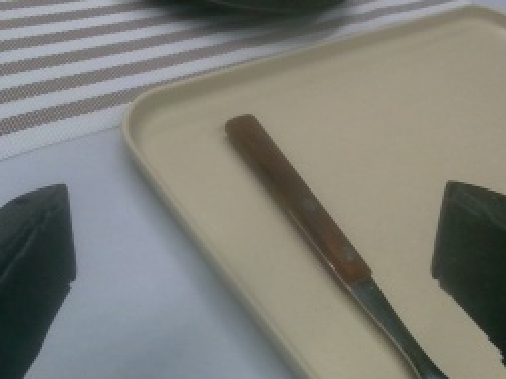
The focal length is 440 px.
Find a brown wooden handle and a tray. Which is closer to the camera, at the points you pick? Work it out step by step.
Brown wooden handle: pixel (254, 143), depth ≈ 21.4 cm
Tray: pixel (416, 105), depth ≈ 28.0 cm
Comparison: 21.4 < 28.0
Answer: brown wooden handle
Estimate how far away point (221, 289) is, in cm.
17.1
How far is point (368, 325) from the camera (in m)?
0.169
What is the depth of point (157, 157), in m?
0.210
